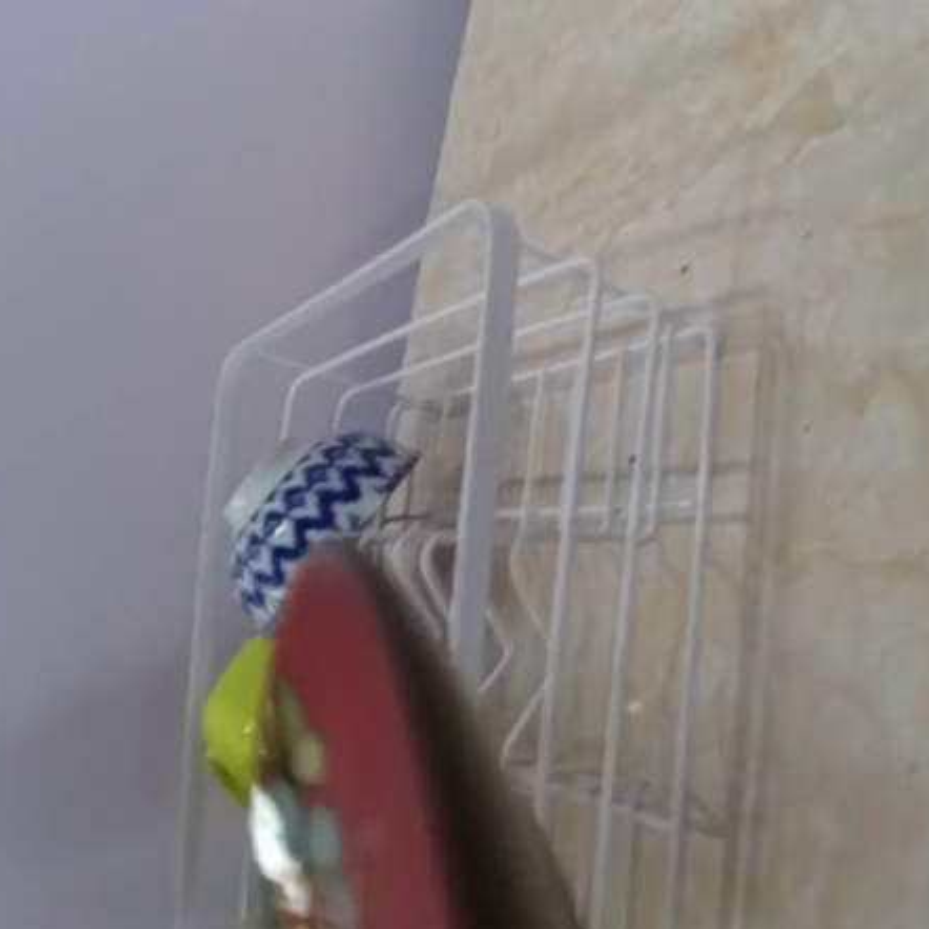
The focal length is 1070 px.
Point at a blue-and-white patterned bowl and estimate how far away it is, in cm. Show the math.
Location: (318, 492)
Edges: (231, 579), (371, 434)
Apparent size = sqrt((371 - 231)^2 + (579 - 434)^2) = 202 px
True size ≈ 9.4 cm
Distance from the camera = focal length * true size / apparent size = 1070 * 9.4 / 202 = 49.8 cm
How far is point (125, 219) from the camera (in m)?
0.59
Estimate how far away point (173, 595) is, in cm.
63.1
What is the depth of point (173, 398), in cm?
62.1
